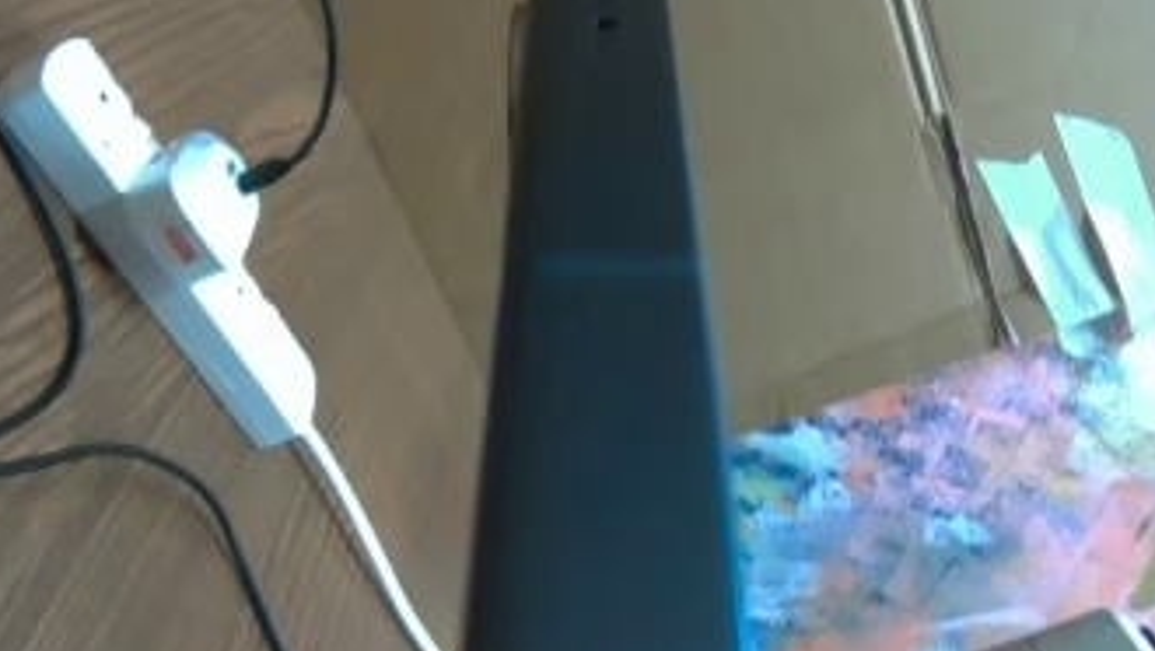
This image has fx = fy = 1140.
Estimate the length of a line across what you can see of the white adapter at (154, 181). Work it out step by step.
Actual size ~ 20.0 cm
Opposite edges: (50, 50), (314, 385)
Apparent size = sqrt((314 - 50)**2 + (385 - 50)**2) = 427 px
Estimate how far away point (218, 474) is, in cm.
52.0
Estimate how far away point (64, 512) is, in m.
0.41
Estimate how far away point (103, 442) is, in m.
0.44
